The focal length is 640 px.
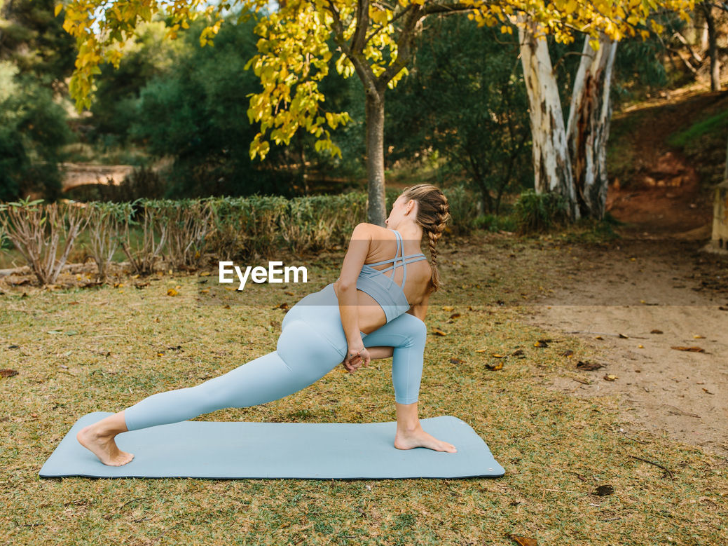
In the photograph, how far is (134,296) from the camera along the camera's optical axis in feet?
22.3

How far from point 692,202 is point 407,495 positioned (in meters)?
18.8

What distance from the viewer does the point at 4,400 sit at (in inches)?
148

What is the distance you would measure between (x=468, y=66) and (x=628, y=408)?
41.4 ft

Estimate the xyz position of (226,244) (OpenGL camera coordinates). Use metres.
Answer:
(-1.86, 0.39, -8.54)

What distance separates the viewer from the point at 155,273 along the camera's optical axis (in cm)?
811

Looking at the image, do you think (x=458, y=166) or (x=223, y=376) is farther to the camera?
(x=458, y=166)

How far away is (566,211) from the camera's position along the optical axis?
13.3m

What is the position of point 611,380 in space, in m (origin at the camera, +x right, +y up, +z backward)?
(1.73, -0.76, -4.57)

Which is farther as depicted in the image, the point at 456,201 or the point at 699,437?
the point at 456,201

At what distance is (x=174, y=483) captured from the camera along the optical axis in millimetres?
2908

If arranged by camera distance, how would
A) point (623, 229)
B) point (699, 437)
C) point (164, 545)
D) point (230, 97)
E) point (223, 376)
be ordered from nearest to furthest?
point (164, 545) < point (223, 376) < point (699, 437) < point (623, 229) < point (230, 97)

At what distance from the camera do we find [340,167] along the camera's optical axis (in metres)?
21.1

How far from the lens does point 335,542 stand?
8.28 feet

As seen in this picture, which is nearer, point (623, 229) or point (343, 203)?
point (343, 203)

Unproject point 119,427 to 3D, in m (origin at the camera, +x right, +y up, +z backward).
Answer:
(-1.12, -0.71, -2.88)

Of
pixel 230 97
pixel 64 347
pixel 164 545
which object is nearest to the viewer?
pixel 164 545

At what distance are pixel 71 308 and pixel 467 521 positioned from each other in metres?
4.81

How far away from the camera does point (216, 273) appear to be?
8.26 metres

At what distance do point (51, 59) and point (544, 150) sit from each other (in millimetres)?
27559

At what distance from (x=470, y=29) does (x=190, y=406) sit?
14.4 meters

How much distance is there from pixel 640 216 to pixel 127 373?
17852mm

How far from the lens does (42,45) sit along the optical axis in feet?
103
